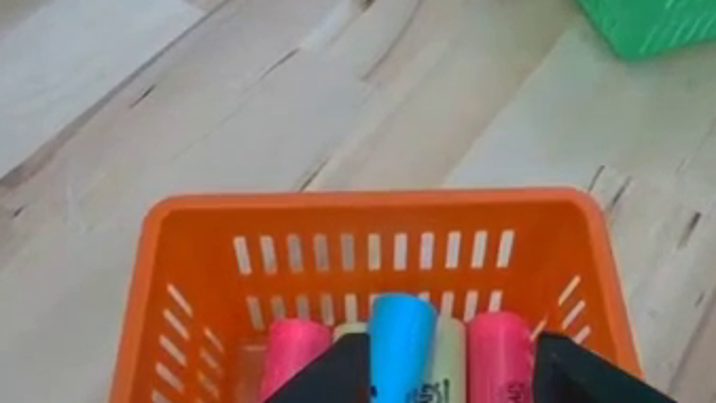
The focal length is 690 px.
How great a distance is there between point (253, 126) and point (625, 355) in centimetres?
16.7

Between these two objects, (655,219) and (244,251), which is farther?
(655,219)

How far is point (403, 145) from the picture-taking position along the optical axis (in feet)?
0.84

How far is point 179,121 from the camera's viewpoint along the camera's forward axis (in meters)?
0.27

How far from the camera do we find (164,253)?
16.8 centimetres

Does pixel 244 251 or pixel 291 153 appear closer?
pixel 244 251

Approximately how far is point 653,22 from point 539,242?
0.416 feet

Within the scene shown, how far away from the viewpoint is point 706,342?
20.6 centimetres

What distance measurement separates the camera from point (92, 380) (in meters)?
0.21

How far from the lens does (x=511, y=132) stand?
25.9 cm

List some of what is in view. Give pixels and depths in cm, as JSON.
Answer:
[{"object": "orange bin", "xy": [348, 211], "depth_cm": 17.2}]

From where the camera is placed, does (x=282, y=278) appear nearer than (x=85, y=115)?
Yes

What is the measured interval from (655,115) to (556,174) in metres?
0.05

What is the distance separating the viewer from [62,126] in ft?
0.88

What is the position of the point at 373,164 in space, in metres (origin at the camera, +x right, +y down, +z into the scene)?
(0.006, -0.013, 0.253)

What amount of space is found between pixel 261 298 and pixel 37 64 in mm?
162

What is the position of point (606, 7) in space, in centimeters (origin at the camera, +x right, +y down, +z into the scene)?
(9.8, -7.6, 27.1)

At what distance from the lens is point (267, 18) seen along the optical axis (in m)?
0.30
